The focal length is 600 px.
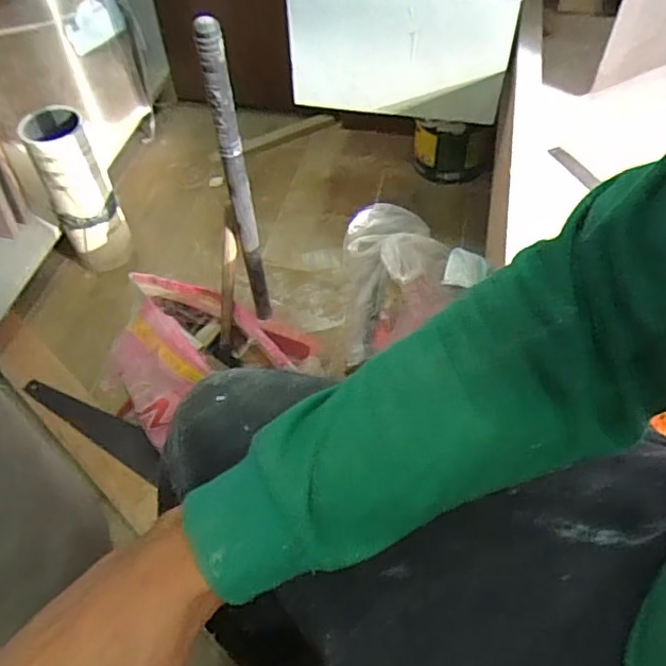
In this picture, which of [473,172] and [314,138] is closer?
[473,172]

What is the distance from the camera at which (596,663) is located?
0.34 meters

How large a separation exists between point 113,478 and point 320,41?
780mm

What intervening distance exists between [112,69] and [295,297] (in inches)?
26.39

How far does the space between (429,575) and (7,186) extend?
1127 mm

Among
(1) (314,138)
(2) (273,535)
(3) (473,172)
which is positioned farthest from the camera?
(1) (314,138)

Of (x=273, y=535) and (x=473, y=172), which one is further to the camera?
(x=473, y=172)

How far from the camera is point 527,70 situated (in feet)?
3.14

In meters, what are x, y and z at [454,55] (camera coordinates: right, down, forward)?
(0.191, -0.438, 0.953)

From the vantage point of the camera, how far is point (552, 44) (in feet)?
3.47

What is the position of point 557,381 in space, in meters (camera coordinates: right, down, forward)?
(0.111, 0.024, 0.298)

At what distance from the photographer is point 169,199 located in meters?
1.39

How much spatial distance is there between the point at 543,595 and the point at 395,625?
89mm

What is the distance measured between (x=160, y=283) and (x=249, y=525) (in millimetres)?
780

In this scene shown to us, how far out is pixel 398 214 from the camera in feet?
2.86

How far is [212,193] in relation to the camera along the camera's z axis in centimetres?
140.5

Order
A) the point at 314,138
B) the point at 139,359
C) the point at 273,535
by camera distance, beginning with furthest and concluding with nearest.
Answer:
the point at 314,138, the point at 139,359, the point at 273,535

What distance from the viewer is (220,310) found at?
1.02 meters

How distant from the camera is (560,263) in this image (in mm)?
297

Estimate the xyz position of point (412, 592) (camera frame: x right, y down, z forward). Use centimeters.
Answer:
(4.7, 15.4, 35.6)

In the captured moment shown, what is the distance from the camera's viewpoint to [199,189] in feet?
4.72

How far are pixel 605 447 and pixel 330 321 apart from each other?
86.1 centimetres

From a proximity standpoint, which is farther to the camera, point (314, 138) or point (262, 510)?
point (314, 138)
